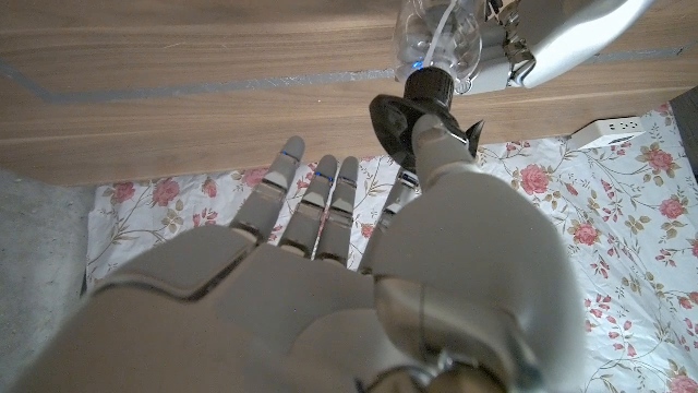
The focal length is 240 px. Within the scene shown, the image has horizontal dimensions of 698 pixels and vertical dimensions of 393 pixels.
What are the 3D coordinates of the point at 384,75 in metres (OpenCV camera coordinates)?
(0.049, -0.189, 0.384)

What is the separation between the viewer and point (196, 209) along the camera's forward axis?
1.874 feet

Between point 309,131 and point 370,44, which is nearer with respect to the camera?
point 370,44

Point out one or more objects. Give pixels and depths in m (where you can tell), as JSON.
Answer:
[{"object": "black cap", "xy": [420, 109]}, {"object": "clear bottle", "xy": [436, 38]}, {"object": "wooden table", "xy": [164, 120], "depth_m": 0.396}]

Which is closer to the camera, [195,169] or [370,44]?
[370,44]

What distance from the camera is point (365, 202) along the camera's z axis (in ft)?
2.02

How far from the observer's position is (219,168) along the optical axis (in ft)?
1.86

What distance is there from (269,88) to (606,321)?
0.89 m

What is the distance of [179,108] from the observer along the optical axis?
0.38 metres

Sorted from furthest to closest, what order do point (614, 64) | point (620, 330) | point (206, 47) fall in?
point (620, 330), point (614, 64), point (206, 47)

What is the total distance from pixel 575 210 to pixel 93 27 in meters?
0.98

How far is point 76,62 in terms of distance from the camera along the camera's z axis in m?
0.29

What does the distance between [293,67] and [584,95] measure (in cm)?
61.0

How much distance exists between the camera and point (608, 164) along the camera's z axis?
0.71m

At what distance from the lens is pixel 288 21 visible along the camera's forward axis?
0.929ft

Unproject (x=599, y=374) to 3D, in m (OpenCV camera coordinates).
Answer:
(0.577, 0.368, 0.571)

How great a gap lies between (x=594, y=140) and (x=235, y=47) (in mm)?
871

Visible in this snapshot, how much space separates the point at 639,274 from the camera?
63.4 cm
